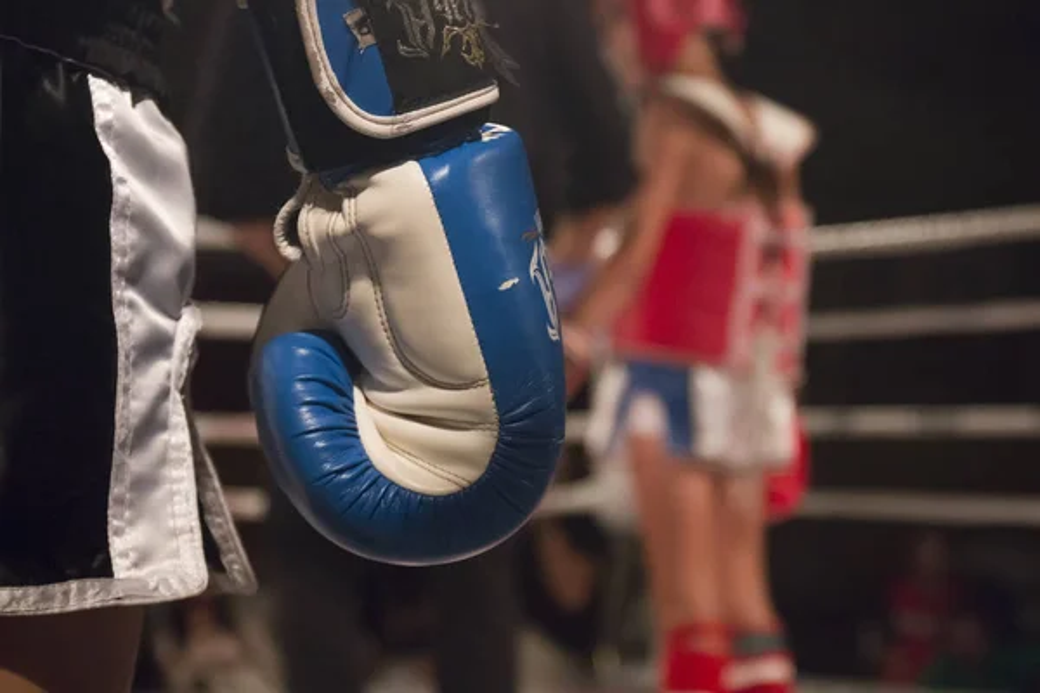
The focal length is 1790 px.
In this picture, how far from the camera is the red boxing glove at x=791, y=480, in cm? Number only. 343
